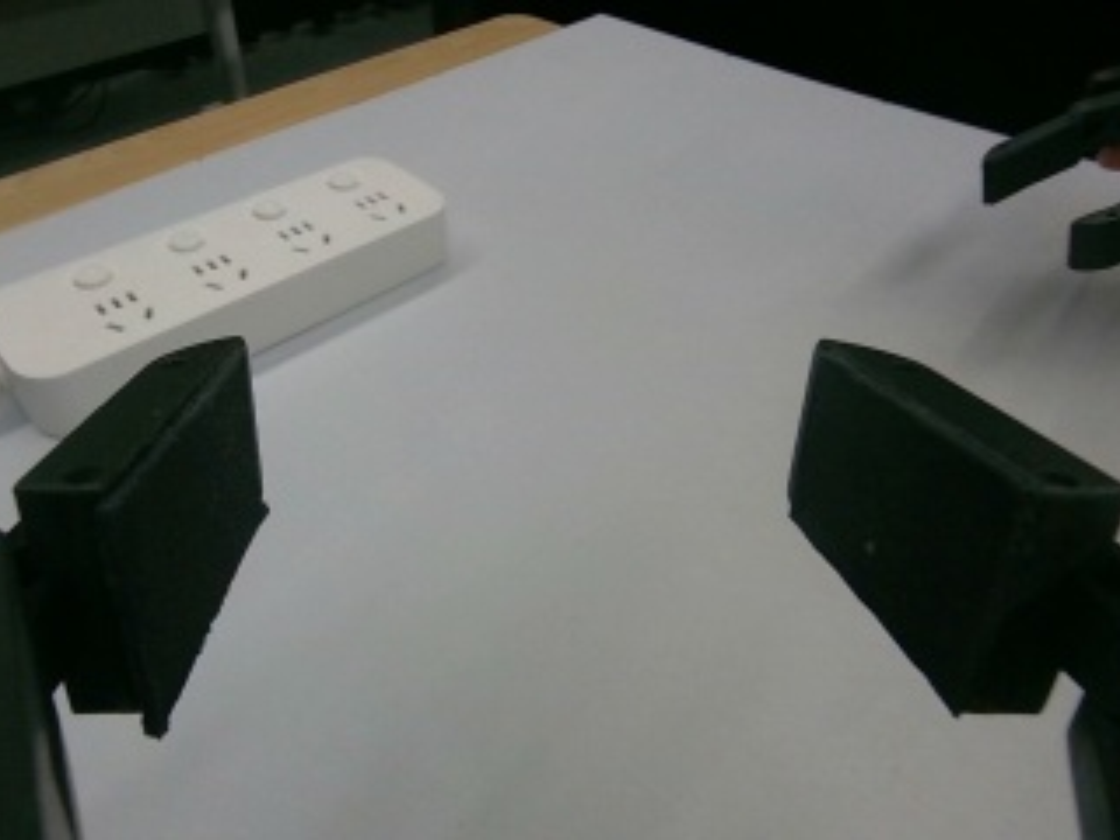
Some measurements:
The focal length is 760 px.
Tell me the distance from the viewpoint to the round white button at column 92, row 274.
=> 31.0 centimeters.
how long is the power strip
=> 20.0 centimeters.
Estimate the true distance between the power strip at column 246, row 271 and the round white button at column 92, row 274.
=> 6.1 centimeters.
How far away from the viewer does the power strip sit?
=> 32.0 centimeters.
